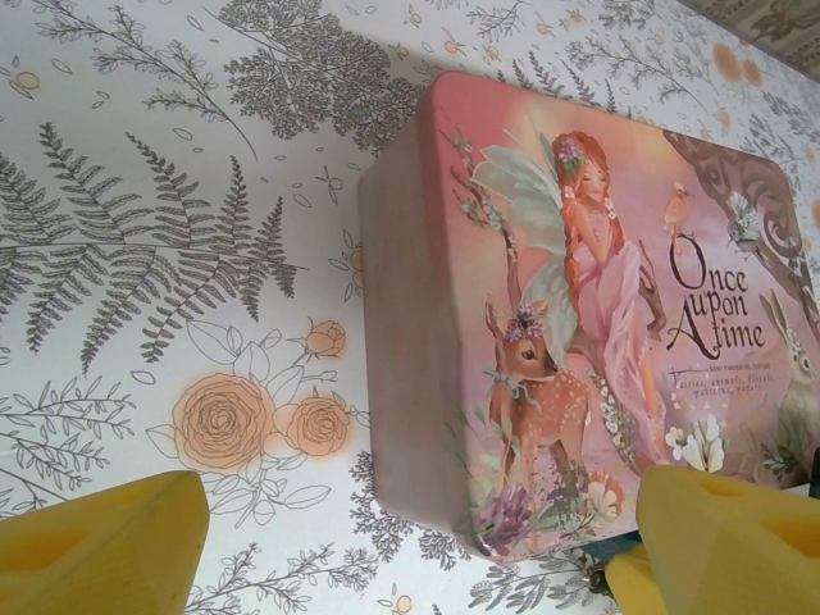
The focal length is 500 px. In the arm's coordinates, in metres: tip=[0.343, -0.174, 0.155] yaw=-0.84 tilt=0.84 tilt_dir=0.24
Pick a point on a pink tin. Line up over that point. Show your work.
Pink tin: pixel (577, 295)
Spot straight below the gripper: (269, 466)
Gap right in the picture ≈ 0.096 m
Gap up in the picture ≈ 0.064 m
Picture right, in the arm's axes = (cos(yaw), sin(yaw)) = (cos(-0.84), sin(-0.84)) = (0.667, -0.745)
Picture up, in the arm's axes = (-sin(yaw), cos(yaw)) = (0.745, 0.667)
Move = gap right × picture right + gap up × picture up = 0.096 × (0.667, -0.745) + 0.064 × (0.745, 0.667) = (0.112, -0.029) m
Target = tip + move = (0.343, -0.174) + (0.112, -0.029) = (0.455, -0.203) m
Distance to move = √(0.112² + (-0.029)²) = 0.116 m
Already lined up (within 0.02 m)? 0.116 ≥ 0.02, so no
